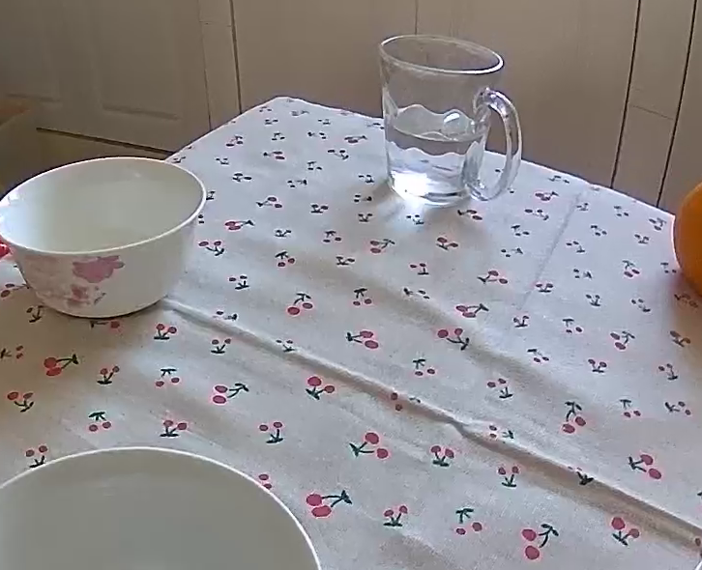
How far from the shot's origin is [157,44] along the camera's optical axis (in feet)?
4.80

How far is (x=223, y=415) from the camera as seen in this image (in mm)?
309

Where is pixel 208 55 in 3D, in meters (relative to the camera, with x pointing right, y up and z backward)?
(-0.270, 0.480, -1.421)

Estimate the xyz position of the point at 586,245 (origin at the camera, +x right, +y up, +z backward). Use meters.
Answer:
(0.155, 0.030, -0.455)

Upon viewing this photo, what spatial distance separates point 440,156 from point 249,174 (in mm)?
135

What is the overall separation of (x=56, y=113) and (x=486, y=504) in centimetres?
172.4

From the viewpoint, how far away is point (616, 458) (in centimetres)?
30.7

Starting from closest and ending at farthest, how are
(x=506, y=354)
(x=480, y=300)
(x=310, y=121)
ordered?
1. (x=506, y=354)
2. (x=480, y=300)
3. (x=310, y=121)

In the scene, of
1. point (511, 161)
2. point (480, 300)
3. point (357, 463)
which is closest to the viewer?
point (357, 463)

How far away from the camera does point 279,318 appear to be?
37.0cm

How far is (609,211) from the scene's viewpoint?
496mm

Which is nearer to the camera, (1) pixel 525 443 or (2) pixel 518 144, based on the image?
(1) pixel 525 443

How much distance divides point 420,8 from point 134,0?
2.056 feet

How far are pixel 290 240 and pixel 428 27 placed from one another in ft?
2.91

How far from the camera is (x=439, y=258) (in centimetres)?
42.8

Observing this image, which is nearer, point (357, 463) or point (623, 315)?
point (357, 463)

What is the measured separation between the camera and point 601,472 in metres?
0.30

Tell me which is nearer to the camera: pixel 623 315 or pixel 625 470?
pixel 625 470

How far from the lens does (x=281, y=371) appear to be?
33.6cm

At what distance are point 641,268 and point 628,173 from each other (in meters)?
0.79

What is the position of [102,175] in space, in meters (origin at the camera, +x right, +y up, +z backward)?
(-0.140, 0.067, -0.398)

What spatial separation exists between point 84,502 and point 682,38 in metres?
1.11

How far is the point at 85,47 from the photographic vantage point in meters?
1.55
